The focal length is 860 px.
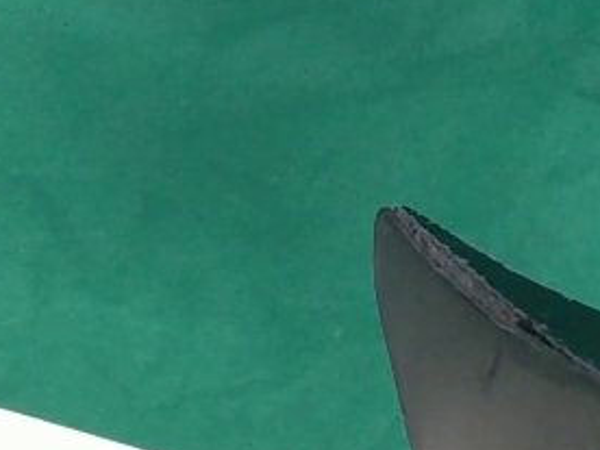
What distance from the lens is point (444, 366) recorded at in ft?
0.389

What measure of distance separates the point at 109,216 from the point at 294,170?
6.7 centimetres

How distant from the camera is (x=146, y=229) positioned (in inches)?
11.88

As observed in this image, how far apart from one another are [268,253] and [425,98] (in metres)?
0.077

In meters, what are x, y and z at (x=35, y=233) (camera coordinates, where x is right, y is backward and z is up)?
(-0.094, -0.297, -0.003)

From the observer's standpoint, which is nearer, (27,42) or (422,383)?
(422,383)

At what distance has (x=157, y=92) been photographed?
0.281 m

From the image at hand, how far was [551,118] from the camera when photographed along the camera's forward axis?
304mm

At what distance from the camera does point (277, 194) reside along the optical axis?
30.3 centimetres

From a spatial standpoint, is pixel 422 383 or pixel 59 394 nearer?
pixel 422 383

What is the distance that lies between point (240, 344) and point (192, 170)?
72mm

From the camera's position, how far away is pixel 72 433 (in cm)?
33.6

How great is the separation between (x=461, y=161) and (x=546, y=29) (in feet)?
0.172

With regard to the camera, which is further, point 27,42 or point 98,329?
point 98,329

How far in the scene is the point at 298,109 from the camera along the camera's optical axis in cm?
29.0

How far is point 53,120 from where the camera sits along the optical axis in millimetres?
280

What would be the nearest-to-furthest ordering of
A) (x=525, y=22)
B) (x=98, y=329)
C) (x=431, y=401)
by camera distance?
(x=431, y=401)
(x=525, y=22)
(x=98, y=329)

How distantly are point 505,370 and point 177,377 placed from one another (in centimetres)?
24.6

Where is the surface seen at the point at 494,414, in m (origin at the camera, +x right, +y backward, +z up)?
(0.021, -0.101, -0.021)

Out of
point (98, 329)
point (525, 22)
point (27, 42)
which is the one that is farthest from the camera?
point (98, 329)

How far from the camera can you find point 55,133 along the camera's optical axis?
0.282 m

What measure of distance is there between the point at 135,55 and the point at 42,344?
0.383 feet

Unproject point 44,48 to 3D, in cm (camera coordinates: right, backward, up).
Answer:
(-8.4, -26.9, 5.8)
